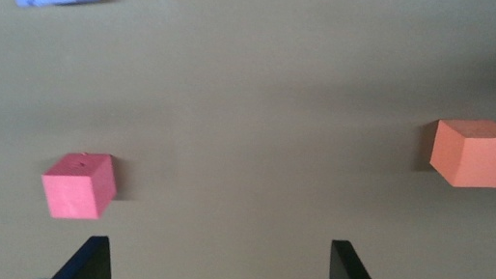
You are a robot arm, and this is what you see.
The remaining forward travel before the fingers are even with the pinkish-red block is 27.2 centimeters.
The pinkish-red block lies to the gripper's left.
